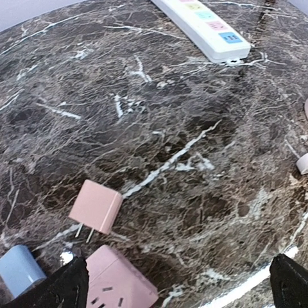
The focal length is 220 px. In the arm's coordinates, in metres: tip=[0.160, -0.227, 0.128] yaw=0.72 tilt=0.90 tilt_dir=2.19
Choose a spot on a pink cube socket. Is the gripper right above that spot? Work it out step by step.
Pink cube socket: at (115, 286)
Where the gripper would land: (166, 265)
Offset right in the picture ≈ -0.041 m
Offset up in the picture ≈ -0.016 m
Picture right, in the arm's axes = (cos(yaw), sin(yaw)) = (cos(0.72), sin(0.72)) = (0.752, 0.659)
Picture up, in the arm's axes = (-sin(yaw), cos(yaw)) = (-0.659, 0.752)
Move = offset right * picture right + offset up * picture up = -0.041 * (0.752, 0.659) + (-0.016) * (-0.659, 0.752) = (-0.020, -0.039) m
New position = tip + move = (0.160, -0.227) + (-0.020, -0.039) = (0.140, -0.266) m
Distance to move = sqrt((-0.020)^2 + (-0.039)^2) = 0.044 m
Lined up (within 0.02 m)? 0.044 >= 0.02, so no
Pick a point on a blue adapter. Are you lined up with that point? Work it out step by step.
Blue adapter: at (18, 269)
Where the gripper would land: (166, 265)
Offset right in the picture ≈ -0.145 m
Offset up in the picture ≈ -0.022 m
Picture right, in the arm's axes = (cos(yaw), sin(yaw)) = (cos(0.72), sin(0.72)) = (0.752, 0.659)
Picture up, in the arm's axes = (-sin(yaw), cos(yaw)) = (-0.659, 0.752)
Move = offset right * picture right + offset up * picture up = -0.145 * (0.752, 0.659) + (-0.022) * (-0.659, 0.752) = (-0.095, -0.112) m
New position = tip + move = (0.160, -0.227) + (-0.095, -0.112) = (0.065, -0.339) m
Distance to move = sqrt((-0.095)^2 + (-0.112)^2) = 0.147 m
Lined up (within 0.02 m)? 0.147 >= 0.02, so no
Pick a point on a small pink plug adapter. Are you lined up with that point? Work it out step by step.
Small pink plug adapter: at (96, 206)
Where the gripper would land: (166, 265)
Offset right in the picture ≈ -0.068 m
Offset up in the picture ≈ 0.052 m
Picture right, in the arm's axes = (cos(yaw), sin(yaw)) = (cos(0.72), sin(0.72)) = (0.752, 0.659)
Picture up, in the arm's axes = (-sin(yaw), cos(yaw)) = (-0.659, 0.752)
Move = offset right * picture right + offset up * picture up = -0.068 * (0.752, 0.659) + 0.052 * (-0.659, 0.752) = (-0.085, -0.006) m
New position = tip + move = (0.160, -0.227) + (-0.085, -0.006) = (0.075, -0.233) m
Distance to move = sqrt((-0.085)^2 + (-0.006)^2) = 0.085 m
Lined up (within 0.02 m)? 0.085 >= 0.02, so no
